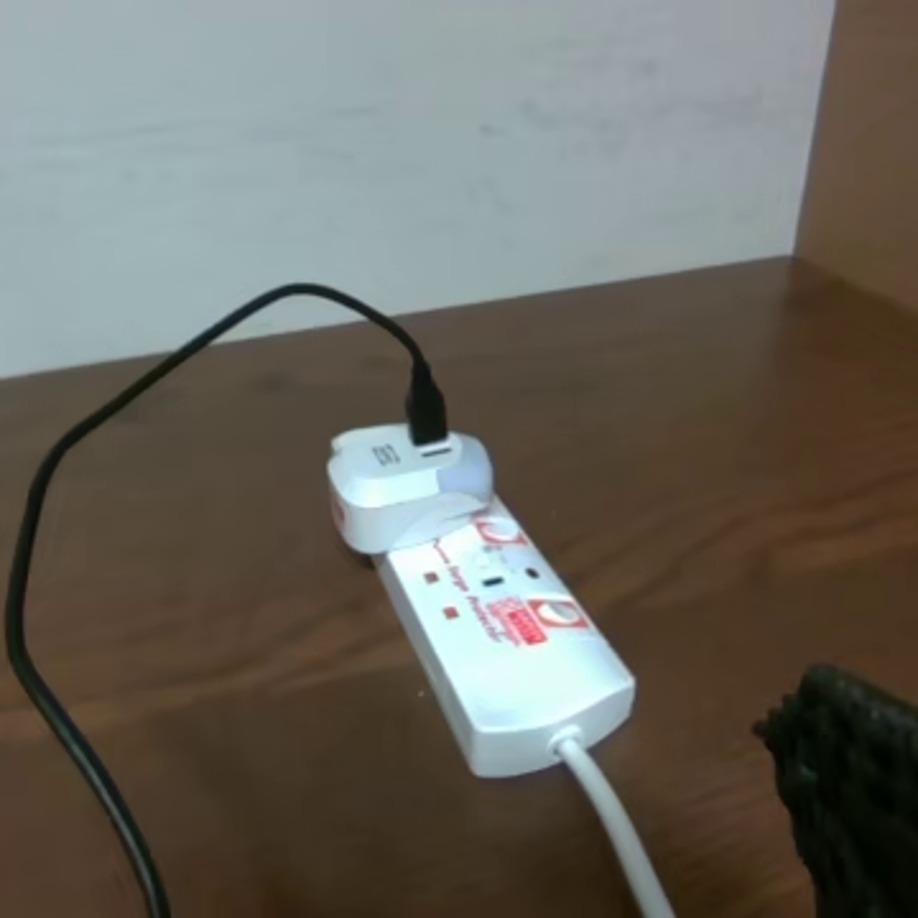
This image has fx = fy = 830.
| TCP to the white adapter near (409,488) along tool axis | 234mm |
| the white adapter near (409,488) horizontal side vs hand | Right |
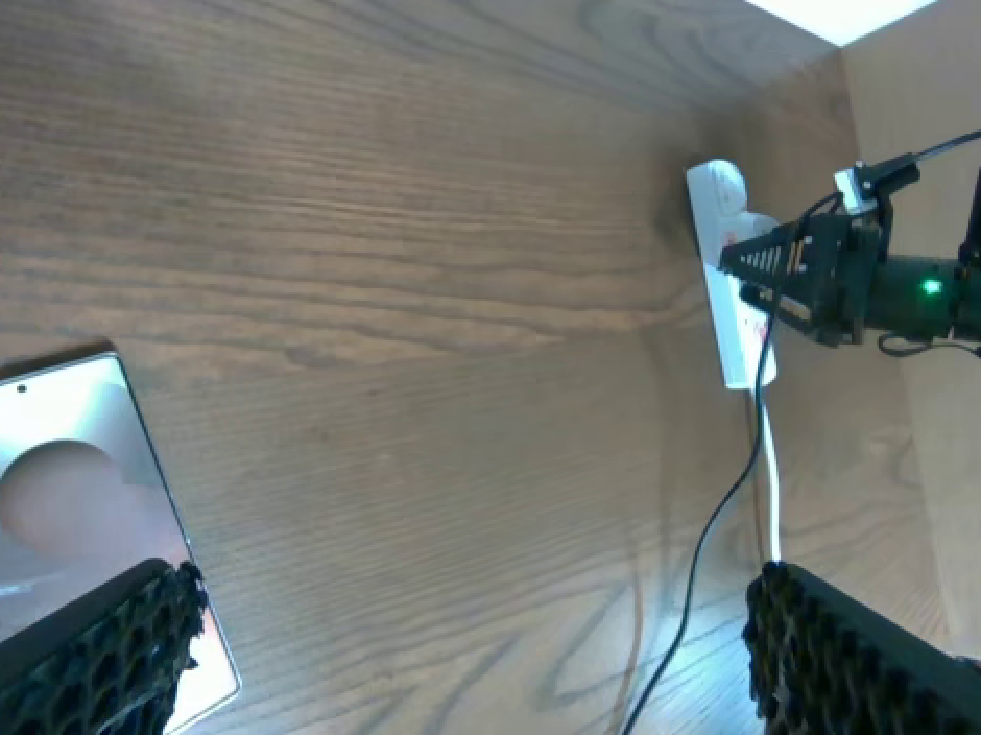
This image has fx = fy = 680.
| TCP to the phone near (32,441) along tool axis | 155mm |
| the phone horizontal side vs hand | Left |
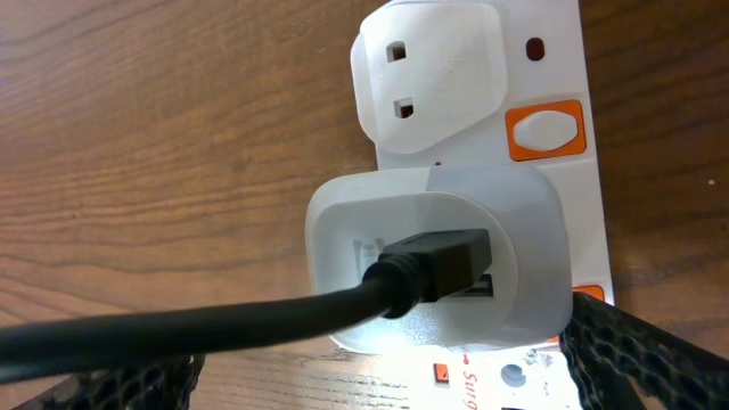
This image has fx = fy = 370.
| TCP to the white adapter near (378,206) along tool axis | 10mm |
